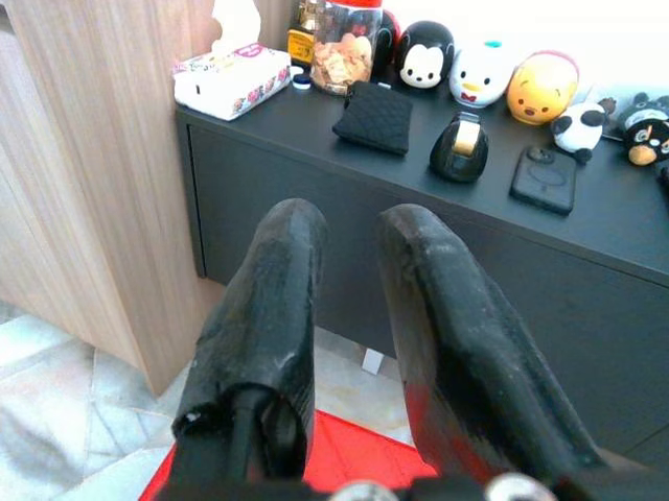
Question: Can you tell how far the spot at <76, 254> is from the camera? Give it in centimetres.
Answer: around 59.9 centimetres

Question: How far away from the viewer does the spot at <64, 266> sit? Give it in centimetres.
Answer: around 64.1 centimetres

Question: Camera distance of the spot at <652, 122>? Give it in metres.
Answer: around 0.624 metres

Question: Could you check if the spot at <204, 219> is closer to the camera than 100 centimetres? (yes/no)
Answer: yes

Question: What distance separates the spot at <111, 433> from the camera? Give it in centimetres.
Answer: around 78.0 centimetres

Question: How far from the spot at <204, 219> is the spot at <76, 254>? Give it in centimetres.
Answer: around 18.9 centimetres

